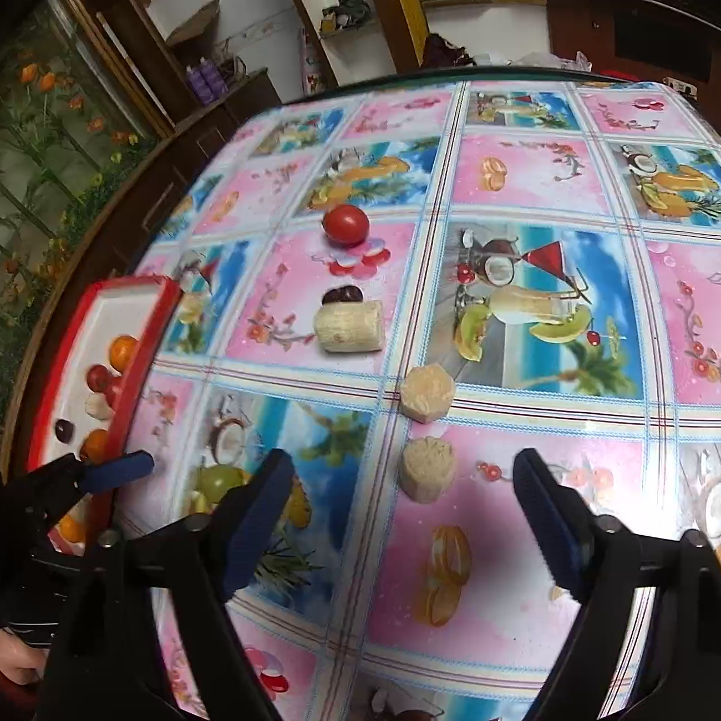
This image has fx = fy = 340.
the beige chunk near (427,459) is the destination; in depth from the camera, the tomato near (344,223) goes closer
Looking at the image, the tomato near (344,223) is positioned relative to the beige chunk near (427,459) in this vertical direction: up.
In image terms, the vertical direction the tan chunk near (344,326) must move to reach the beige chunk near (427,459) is down.
